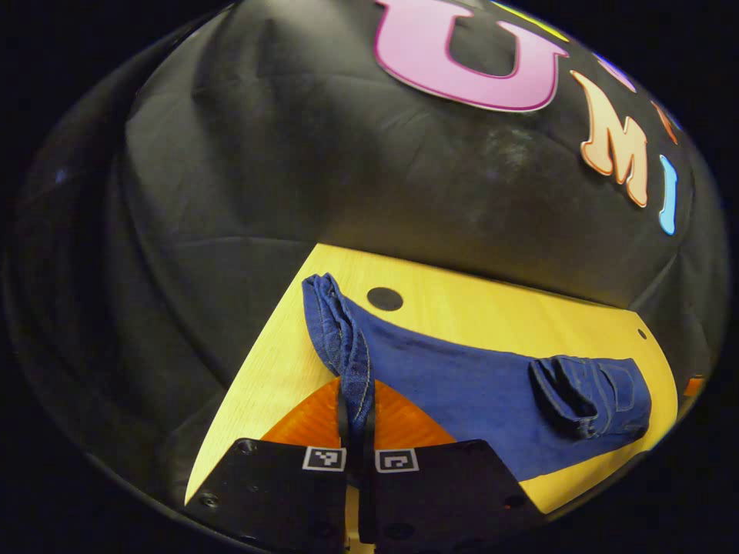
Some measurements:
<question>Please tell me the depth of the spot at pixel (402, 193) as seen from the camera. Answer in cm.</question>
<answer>36.5 cm</answer>
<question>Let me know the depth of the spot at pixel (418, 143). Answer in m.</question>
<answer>0.305 m</answer>
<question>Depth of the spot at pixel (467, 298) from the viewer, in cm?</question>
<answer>38.4 cm</answer>
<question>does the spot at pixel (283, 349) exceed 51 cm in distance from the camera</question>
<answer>nope</answer>
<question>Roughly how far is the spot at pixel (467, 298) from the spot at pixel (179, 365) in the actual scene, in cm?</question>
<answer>68.0 cm</answer>
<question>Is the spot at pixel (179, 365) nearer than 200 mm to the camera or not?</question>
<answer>nope</answer>
